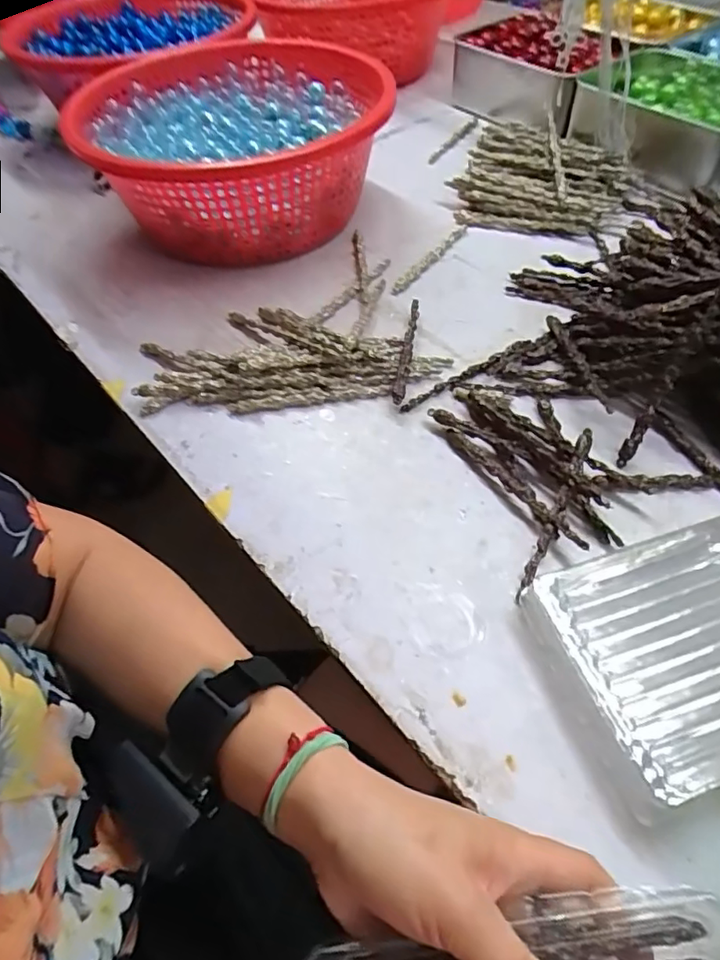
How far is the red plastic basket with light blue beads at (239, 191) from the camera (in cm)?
67.6
